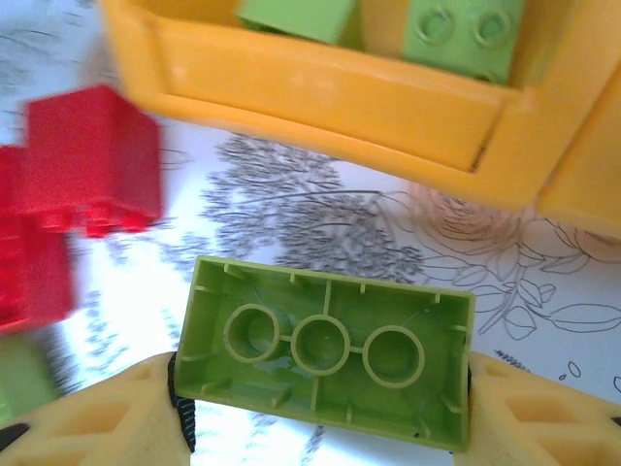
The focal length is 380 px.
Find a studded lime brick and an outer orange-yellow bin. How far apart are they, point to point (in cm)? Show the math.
Studded lime brick: at (467, 38), depth ≈ 10.6 cm
Outer orange-yellow bin: at (486, 143), depth ≈ 8.6 cm
Gap across the image ≈ 3.4 cm
Depth gap = 10.6 - 8.6 = 2.0 cm
Straight-line distance = √(gap across the image² + depth gap²) = √(3.4² + 2.0²) = 3.9 cm
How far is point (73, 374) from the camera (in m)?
0.14
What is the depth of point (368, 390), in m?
0.09
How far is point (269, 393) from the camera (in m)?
0.09
